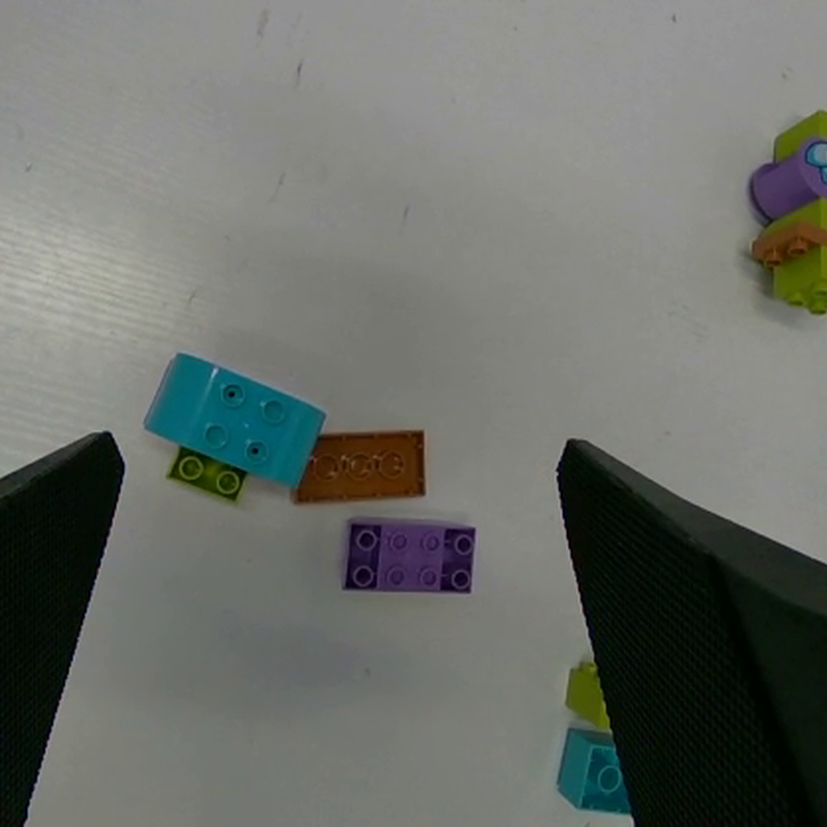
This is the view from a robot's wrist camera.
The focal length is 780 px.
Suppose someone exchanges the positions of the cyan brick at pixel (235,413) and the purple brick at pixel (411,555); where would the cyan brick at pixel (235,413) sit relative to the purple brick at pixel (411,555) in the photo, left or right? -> Right
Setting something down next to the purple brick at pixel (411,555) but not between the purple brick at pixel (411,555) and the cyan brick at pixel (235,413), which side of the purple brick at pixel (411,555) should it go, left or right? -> Right
